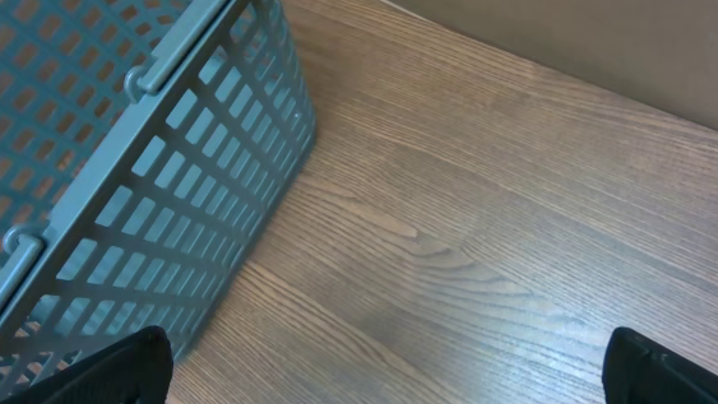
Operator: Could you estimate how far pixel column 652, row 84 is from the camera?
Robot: About 17.4 in.
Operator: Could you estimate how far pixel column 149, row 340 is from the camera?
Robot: About 3.5 in.
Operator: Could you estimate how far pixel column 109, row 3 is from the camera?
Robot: About 18.3 in.
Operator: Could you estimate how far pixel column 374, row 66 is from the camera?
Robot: About 21.4 in.
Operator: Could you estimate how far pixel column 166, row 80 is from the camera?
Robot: About 9.0 in.
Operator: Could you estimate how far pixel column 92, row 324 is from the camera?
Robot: About 11.2 in.
